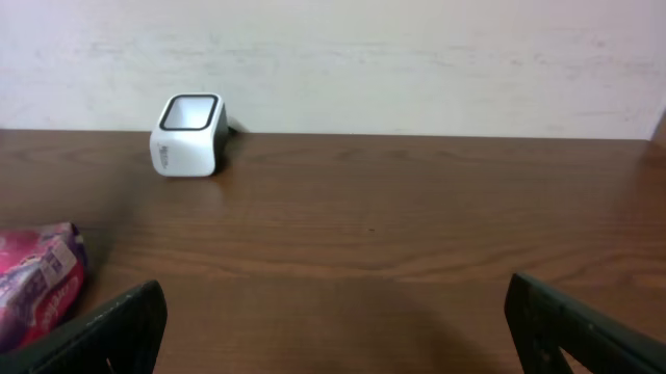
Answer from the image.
### depth of the point at (182, 20)
52.1 cm

### How far into the scene is the point at (637, 134), counting from the camera?
58.6 cm

### Determine whether the point at (492, 155) or the point at (271, 267) is closer to the camera.
the point at (271, 267)

### In this picture, how far from the camera is the point at (390, 74)?
55.1 cm

### Pick the nearer of the point at (81, 336) and the point at (22, 90).
the point at (81, 336)

